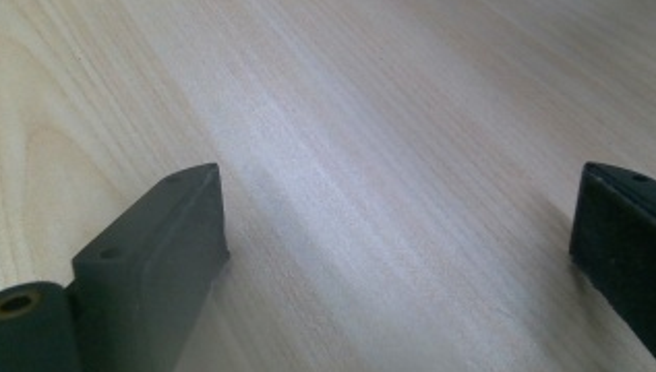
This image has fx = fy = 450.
depth of point [108, 87]: 13.1cm
farther item, point [191, 19] vs point [98, 174]: point [191, 19]
closer to camera (point [90, 232] vs point [319, 38]): point [90, 232]
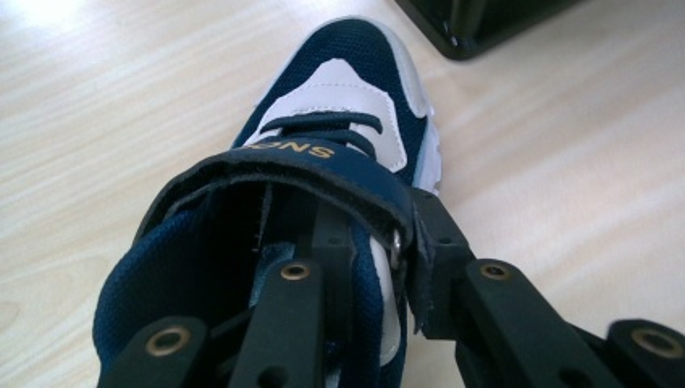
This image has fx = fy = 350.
depth of point [136, 136]: 20.8cm
farther item, point [474, 78] vs point [619, 317]: point [474, 78]
closer to camera (point [68, 304] vs point [569, 21]): point [68, 304]
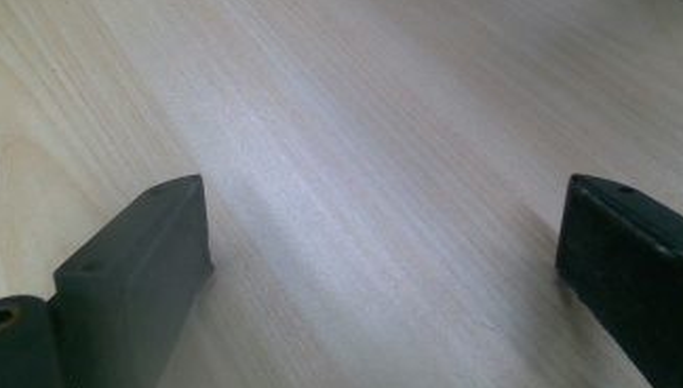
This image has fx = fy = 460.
depth of point [462, 367]: 9.5cm
farther item, point [401, 226] vs point [580, 214]: point [401, 226]
closer to camera (point [144, 340] vs point [211, 154]): point [144, 340]
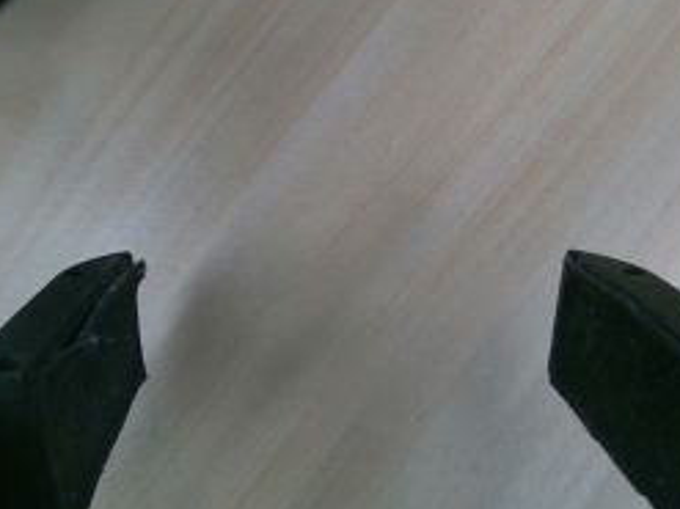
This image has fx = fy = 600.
depth of point [615, 138]: 15.2cm
